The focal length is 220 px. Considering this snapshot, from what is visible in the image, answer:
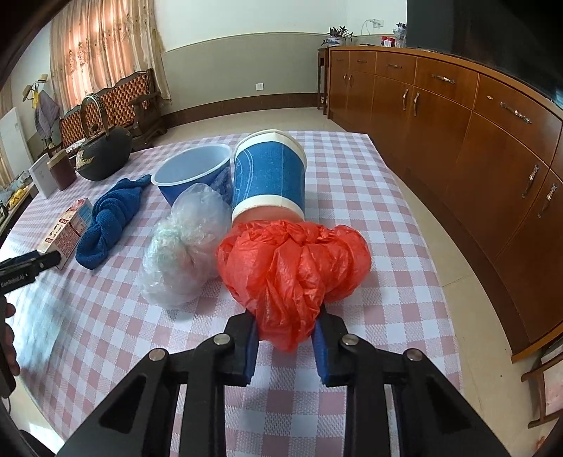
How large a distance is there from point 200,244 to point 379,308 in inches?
4.96

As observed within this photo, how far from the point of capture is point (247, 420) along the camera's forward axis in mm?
89

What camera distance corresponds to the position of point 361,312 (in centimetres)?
13.2

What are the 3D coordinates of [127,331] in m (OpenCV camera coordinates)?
(-0.121, 0.069, 0.124)

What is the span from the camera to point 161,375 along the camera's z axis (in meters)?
0.052

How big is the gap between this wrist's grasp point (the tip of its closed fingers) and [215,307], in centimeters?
5.1

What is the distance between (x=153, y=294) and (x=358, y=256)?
0.423 ft

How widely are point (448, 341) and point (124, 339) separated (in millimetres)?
238

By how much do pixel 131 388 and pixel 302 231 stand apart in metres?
0.107

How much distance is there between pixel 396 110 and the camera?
2.980 feet

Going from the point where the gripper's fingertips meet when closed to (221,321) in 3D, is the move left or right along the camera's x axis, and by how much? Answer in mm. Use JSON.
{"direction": "left", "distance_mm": 43}

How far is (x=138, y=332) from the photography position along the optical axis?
0.125 metres

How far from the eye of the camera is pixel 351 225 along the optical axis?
0.189 m

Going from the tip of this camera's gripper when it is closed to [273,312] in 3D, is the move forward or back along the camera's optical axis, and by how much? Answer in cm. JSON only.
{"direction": "back", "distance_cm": 4.1}

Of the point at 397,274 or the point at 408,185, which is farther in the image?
the point at 408,185

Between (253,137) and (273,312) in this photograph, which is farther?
(253,137)

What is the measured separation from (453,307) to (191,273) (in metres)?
0.803

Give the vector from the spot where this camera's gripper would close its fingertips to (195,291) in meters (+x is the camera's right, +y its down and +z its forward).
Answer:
(-0.061, -0.003, 0.007)

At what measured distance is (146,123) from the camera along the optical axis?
1.538 m

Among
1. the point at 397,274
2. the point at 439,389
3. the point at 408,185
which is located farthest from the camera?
the point at 408,185

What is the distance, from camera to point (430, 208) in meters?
0.876

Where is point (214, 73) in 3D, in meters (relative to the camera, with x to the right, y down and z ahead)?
(-0.748, -1.827, 1.719)

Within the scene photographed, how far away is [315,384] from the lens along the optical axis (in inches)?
4.07

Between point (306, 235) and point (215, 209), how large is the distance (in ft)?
0.232

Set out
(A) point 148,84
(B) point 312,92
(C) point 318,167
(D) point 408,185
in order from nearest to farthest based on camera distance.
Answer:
(C) point 318,167
(D) point 408,185
(A) point 148,84
(B) point 312,92

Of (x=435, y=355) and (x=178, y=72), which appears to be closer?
(x=435, y=355)

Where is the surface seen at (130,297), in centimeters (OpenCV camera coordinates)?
(-13.0, 4.7, 14.5)
